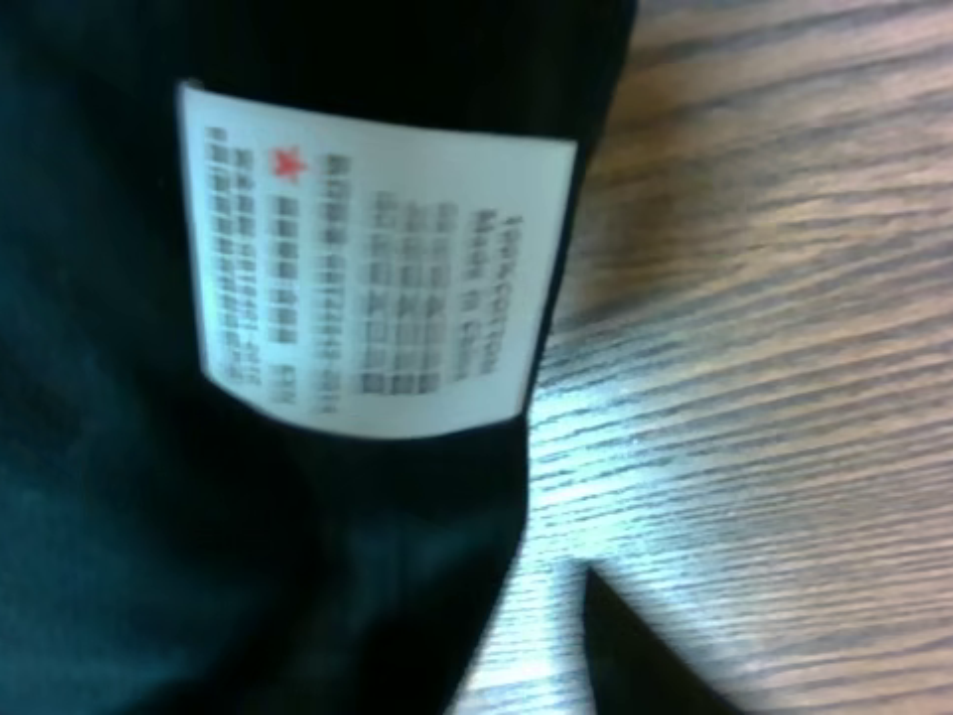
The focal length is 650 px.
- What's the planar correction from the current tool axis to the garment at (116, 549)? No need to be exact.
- 7 cm to the left, 2 cm down.
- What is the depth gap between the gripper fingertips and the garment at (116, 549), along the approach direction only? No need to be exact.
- Approx. 3 cm.
